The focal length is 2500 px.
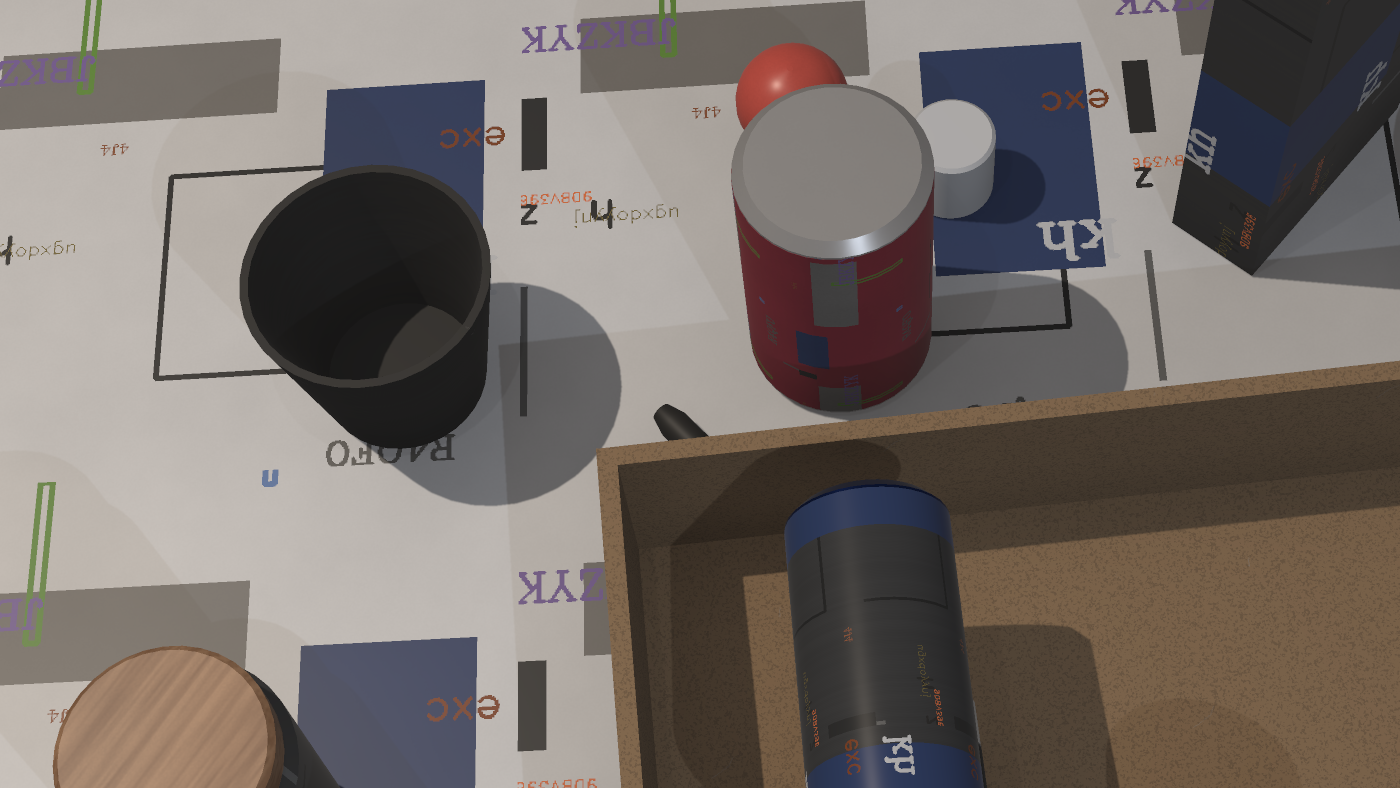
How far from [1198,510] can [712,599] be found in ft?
0.57

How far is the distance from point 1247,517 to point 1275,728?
7.7cm

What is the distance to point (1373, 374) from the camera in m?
0.81

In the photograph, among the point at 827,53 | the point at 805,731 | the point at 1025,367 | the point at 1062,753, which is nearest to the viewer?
the point at 805,731

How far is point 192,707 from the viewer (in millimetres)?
736

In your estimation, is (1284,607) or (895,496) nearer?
(895,496)

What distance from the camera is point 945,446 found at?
32.57 inches

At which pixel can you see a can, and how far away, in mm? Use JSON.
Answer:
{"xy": [836, 245], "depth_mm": 796}

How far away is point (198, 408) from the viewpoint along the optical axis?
3.031 ft

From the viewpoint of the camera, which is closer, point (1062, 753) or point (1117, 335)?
point (1062, 753)

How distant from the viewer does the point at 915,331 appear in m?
0.87

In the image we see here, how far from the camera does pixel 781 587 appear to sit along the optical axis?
87.2cm

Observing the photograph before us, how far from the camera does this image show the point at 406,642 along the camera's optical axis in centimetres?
87.7

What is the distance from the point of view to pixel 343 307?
92.0 cm

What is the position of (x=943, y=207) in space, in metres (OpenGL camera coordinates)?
(0.090, 0.069, -0.928)

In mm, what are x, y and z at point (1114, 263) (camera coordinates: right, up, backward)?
(153, 48, -922)

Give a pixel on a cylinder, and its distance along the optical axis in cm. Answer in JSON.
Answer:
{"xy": [959, 155], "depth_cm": 90.7}

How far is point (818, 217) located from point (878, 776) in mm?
183

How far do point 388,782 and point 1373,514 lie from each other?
0.35 meters
